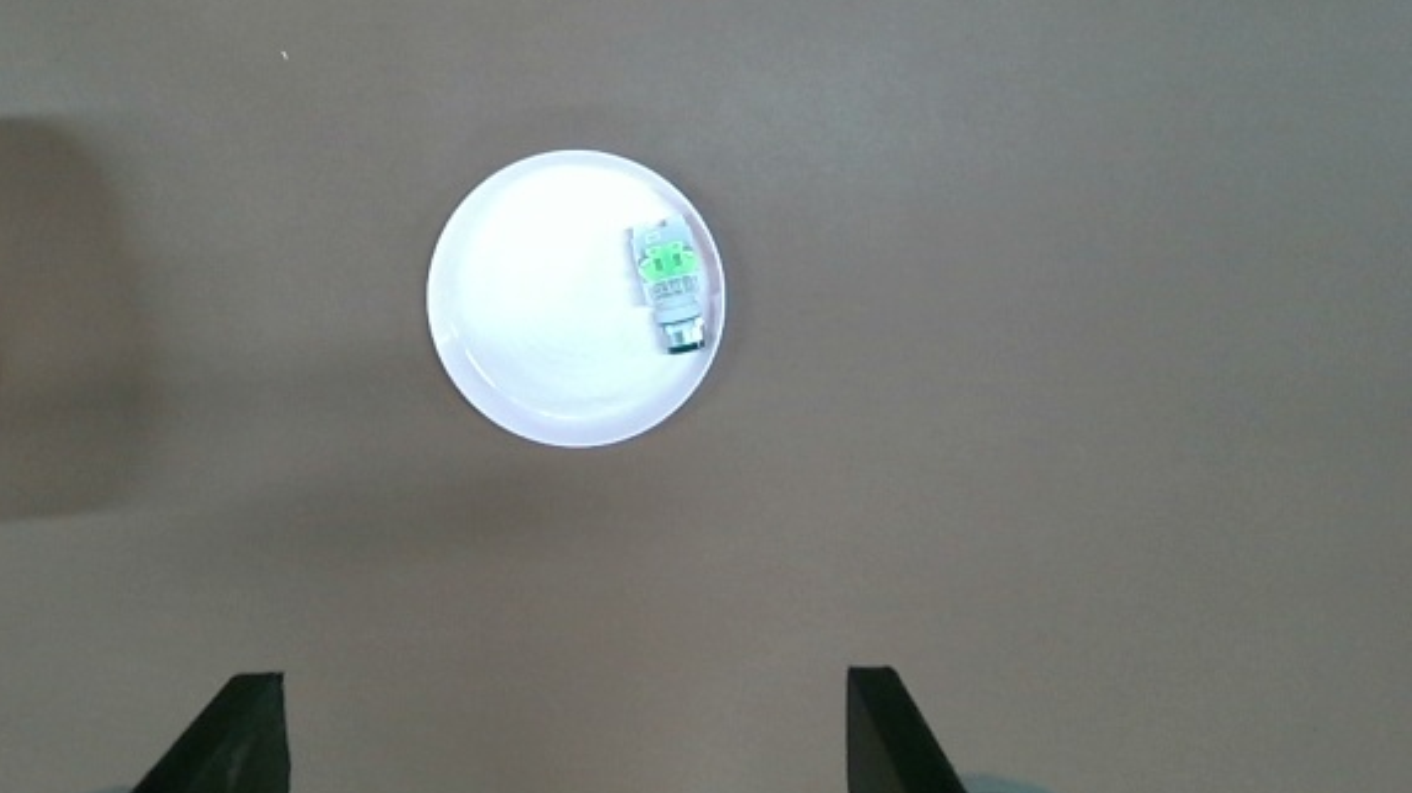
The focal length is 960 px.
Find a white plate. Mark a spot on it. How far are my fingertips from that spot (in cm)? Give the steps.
Where the fingertips would meet: at (566, 688), depth ≈ 16.4 cm
White plate: at (528, 350), depth ≈ 60.8 cm
Forward = object depth - fingertip depth = 60.8 - 16.4 = 44.4 cm
Right of the fingertips ≈ -5.3 cm
Down from the fingertips ≈ -5.4 cm
Distance = √(forward² + right² + down²) = √(44.4² + (-5.3)² + (-5.4)²) = 45.0 cm
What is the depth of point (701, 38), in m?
0.585
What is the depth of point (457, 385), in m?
0.595
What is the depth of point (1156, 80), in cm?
58.7
